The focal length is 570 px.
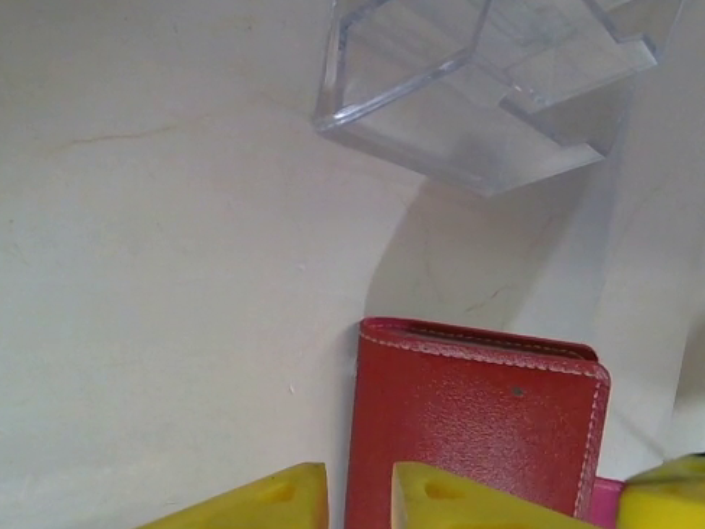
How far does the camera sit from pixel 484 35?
21.6 centimetres

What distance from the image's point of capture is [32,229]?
0.11m

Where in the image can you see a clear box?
(494, 49)

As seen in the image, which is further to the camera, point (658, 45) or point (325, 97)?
point (658, 45)

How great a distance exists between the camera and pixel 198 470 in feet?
0.47

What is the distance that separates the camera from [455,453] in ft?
0.54

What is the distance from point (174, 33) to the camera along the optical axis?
123 mm

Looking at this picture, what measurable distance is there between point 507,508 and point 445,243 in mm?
150

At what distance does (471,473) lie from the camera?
0.537ft

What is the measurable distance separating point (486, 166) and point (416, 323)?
7.6 cm

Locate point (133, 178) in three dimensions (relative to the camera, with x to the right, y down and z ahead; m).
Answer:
(-0.047, -0.018, 0.121)

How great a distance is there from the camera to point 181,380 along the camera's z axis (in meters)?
0.14

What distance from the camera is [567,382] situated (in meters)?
0.15

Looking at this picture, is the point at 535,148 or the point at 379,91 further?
the point at 535,148

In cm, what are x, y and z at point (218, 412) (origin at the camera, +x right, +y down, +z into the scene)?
(-3.5, 3.9, 14.7)

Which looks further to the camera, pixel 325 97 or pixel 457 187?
pixel 457 187

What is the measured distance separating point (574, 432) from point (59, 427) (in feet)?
0.42

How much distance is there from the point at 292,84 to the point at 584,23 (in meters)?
0.20
